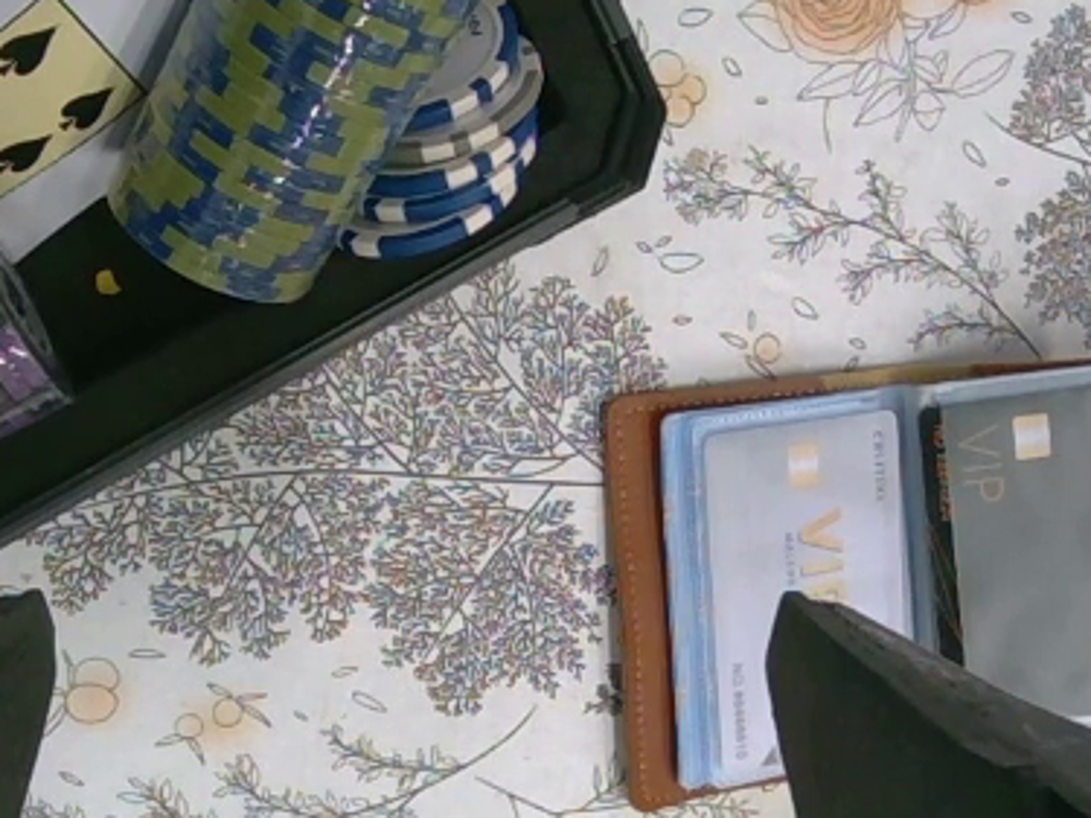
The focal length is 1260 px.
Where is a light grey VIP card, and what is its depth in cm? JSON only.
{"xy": [804, 478], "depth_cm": 30.9}
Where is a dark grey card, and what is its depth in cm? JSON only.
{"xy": [1042, 449], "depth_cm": 31.0}
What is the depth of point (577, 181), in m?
0.240
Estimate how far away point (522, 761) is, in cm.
30.8
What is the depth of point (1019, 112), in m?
0.324
